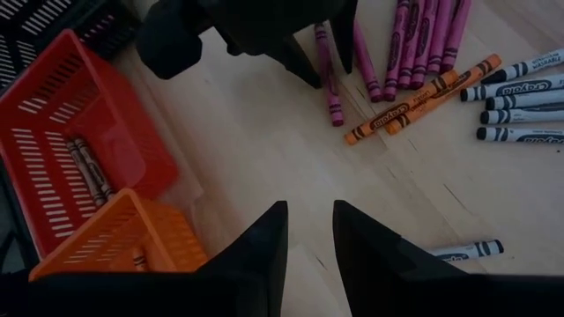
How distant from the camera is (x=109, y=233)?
0.221 metres

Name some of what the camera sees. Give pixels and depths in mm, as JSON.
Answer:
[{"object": "red basket", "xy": [53, 97], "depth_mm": 264}]

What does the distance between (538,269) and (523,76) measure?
4.78 inches

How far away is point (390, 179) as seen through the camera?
202 millimetres

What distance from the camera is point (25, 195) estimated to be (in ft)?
0.745

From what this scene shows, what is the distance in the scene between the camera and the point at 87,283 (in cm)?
3.5

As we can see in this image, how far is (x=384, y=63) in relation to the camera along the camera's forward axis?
213 mm

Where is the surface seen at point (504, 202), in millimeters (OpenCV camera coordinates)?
(141, 27, 181)

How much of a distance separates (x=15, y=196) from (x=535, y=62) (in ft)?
1.572

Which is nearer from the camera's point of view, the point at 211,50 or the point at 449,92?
the point at 449,92

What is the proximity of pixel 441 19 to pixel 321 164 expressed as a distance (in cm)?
13.1

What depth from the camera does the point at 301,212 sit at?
8.56 inches

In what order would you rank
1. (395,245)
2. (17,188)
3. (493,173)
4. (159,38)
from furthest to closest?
(17,188), (493,173), (159,38), (395,245)

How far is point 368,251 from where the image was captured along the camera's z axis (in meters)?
0.071

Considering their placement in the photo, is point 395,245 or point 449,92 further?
point 449,92

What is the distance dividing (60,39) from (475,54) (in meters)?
0.316

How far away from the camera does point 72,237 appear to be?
0.204m

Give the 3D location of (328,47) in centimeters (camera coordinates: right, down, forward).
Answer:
(3.6, -8.9, 22.7)
